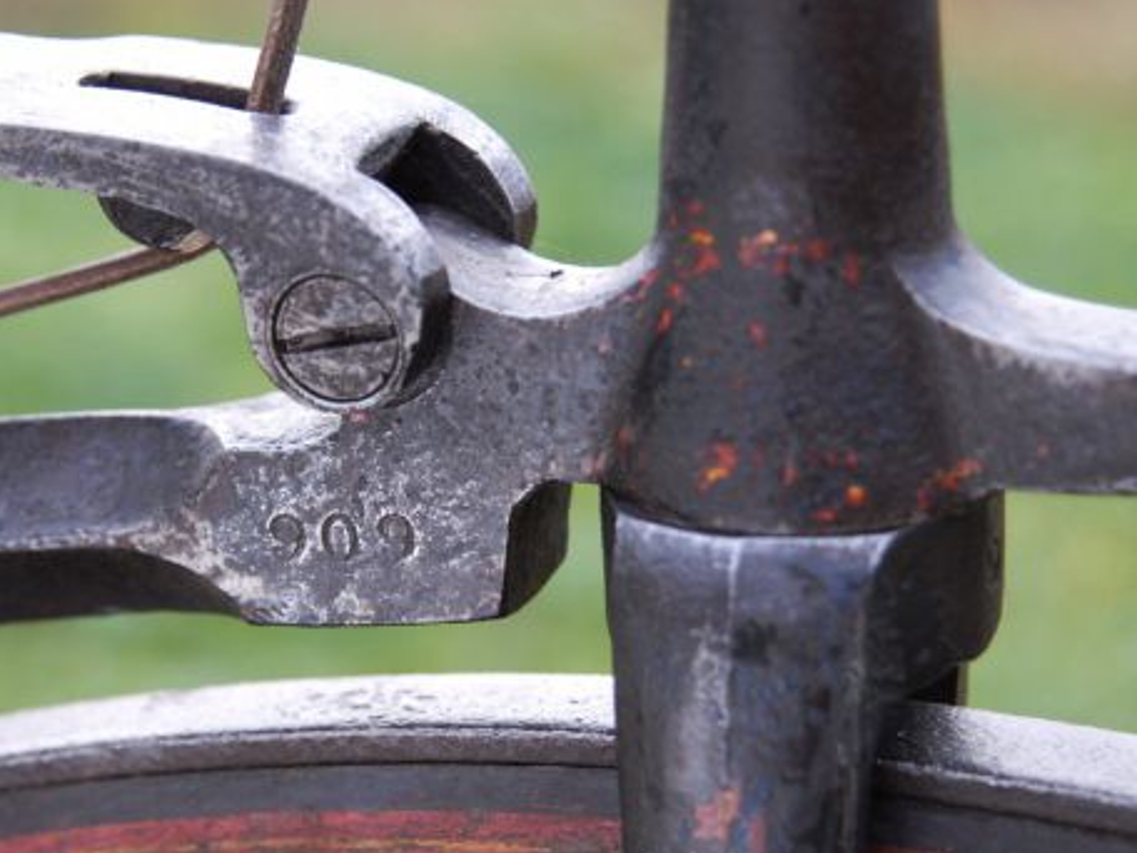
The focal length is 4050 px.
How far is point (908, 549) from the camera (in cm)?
40.5
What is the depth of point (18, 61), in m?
0.443
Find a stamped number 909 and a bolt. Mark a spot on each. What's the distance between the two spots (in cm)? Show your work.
Stamped number 909: at (342, 537), depth ≈ 42.6 cm
Bolt: at (335, 340), depth ≈ 41.8 cm
Gap in the image plane ≈ 2.0 cm
Depth gap = 42.6 - 41.8 = 0.8 cm
Distance = sqrt(gap in the image plane^2 + depth gap^2) = sqrt(2.0^2 + 0.8^2) = 2.2 cm
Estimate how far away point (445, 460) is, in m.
0.418
